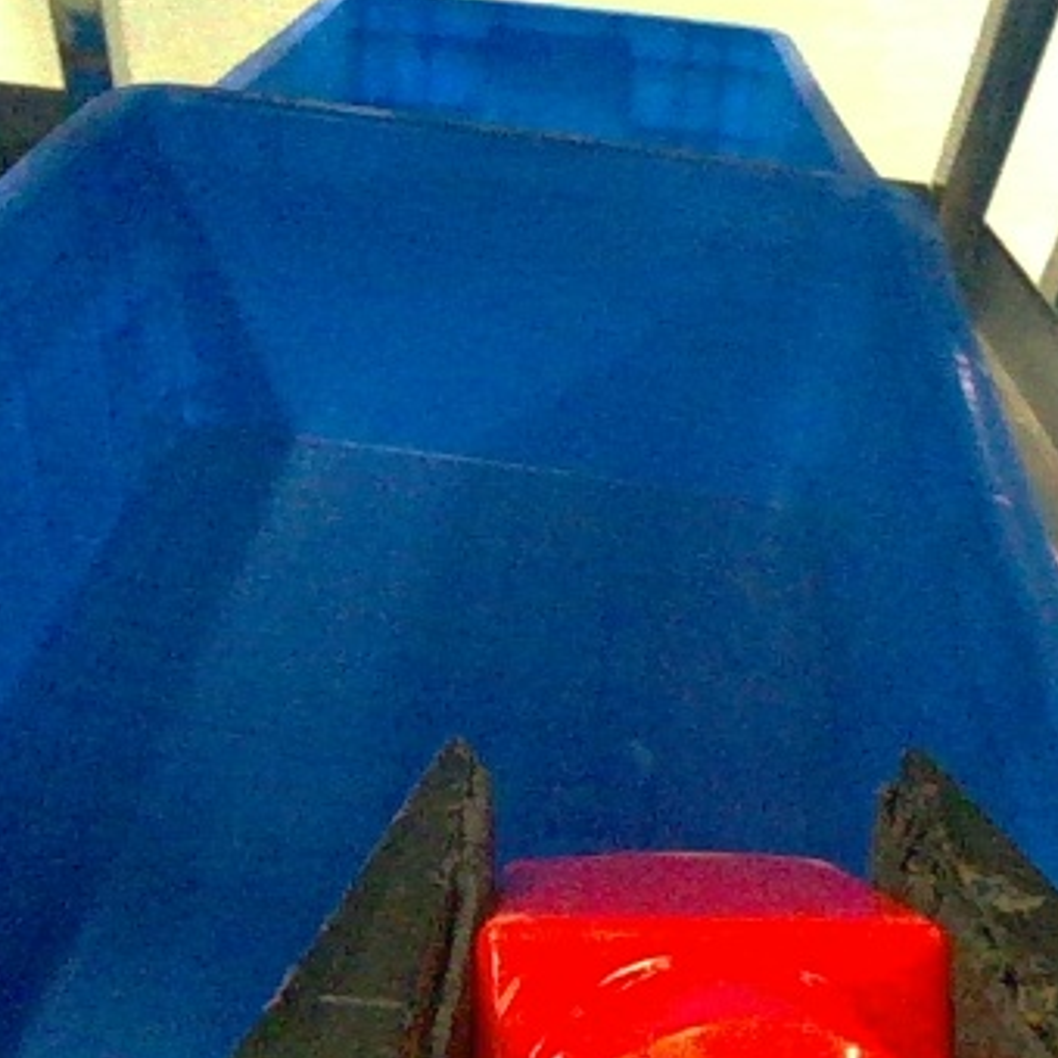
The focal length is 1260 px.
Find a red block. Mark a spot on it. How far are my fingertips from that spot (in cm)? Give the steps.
Where the fingertips would meet: at (670, 792), depth ≈ 10.1 cm
Red block: at (717, 1053), depth ≈ 6.8 cm
Ahead = object depth − fingertip depth = 6.8 − 10.1 = -3.3 cm
Right of the fingertips ≈ 0.0 cm
Down from the fingertips ≈ 0.7 cm
Distance = √(ahead² + right² + down²) = √((-3.3)² + 0.0² + 0.7²) = 3.4 cm
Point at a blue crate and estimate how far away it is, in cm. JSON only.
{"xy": [331, 667], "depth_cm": 49.2}
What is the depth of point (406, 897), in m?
0.076
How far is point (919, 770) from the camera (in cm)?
9.2
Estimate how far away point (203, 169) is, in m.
0.531
